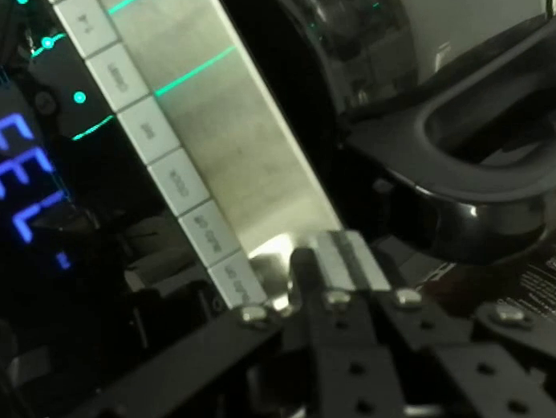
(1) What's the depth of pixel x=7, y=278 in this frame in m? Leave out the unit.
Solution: 0.146
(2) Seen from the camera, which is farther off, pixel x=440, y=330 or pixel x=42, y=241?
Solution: pixel x=42, y=241
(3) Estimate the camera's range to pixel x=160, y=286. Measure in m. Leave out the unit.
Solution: 0.164
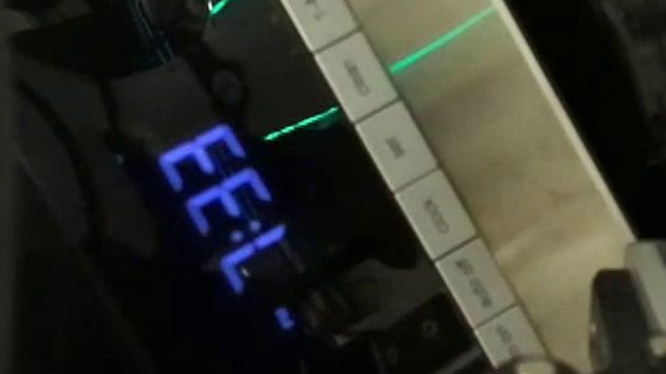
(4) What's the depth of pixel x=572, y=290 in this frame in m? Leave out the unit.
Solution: 0.202
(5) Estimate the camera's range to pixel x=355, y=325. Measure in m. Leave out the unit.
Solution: 0.194
